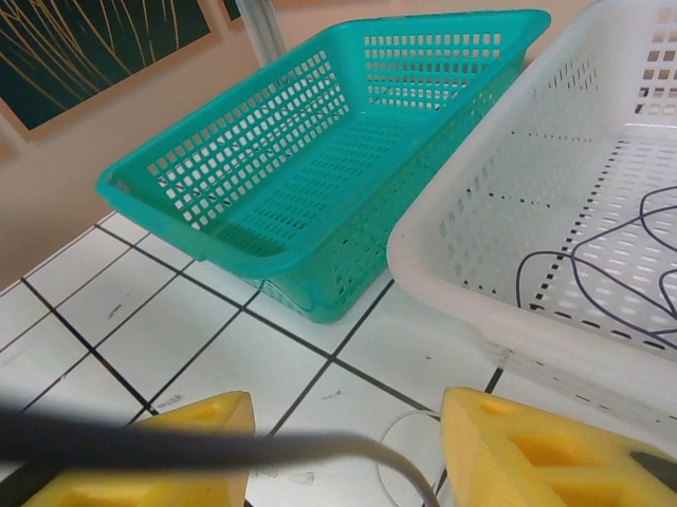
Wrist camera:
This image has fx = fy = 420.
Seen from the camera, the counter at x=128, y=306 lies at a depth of 39.1 centimeters.
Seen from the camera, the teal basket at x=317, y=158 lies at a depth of 48.4 centimeters.
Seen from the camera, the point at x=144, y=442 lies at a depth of 7.0 centimeters.
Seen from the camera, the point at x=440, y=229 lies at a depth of 21.7 centimeters.
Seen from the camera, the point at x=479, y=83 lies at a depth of 29.2 centimeters.
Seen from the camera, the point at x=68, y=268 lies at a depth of 47.0 centimeters.
